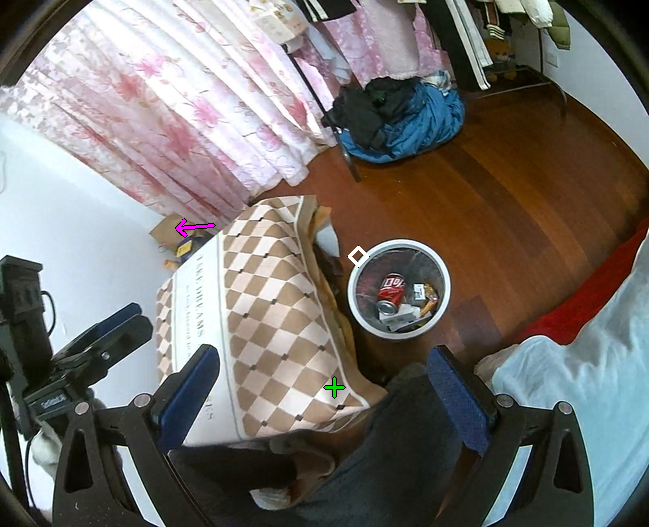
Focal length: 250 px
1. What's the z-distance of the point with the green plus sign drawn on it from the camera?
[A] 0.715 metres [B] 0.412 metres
B
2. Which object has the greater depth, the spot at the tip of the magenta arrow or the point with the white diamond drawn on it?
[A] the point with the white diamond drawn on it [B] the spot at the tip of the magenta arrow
B
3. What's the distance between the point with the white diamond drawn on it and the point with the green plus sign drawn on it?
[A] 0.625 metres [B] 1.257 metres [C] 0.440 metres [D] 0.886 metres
A
